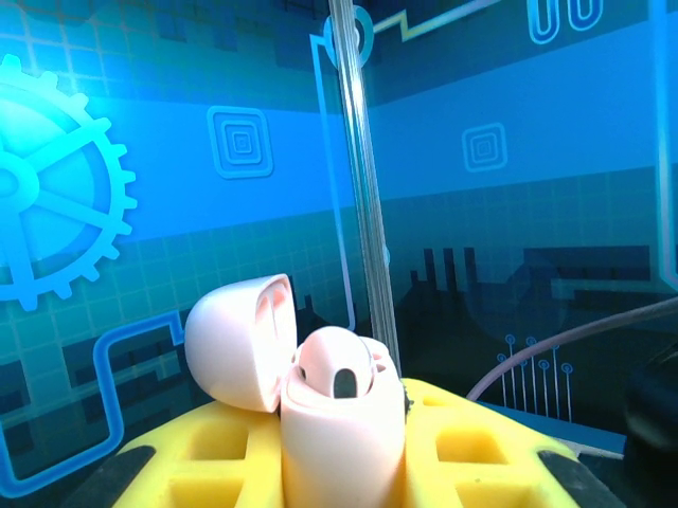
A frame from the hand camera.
[INFO] pixel <598, 49> camera range: 57.5 cm.
[INFO] pixel <102, 235> depth (from camera): 52.8 cm.
[INFO] pixel <216, 110> camera range: 65.1 cm.
[INFO] Distance (pixel <102, 235>, pixel <335, 240>): 43.0 cm.
[INFO] 3D dist pixel <574, 373> to pixel <598, 49>: 49.8 cm.
[INFO] distance from camera to pixel <574, 373>: 67.7 cm.
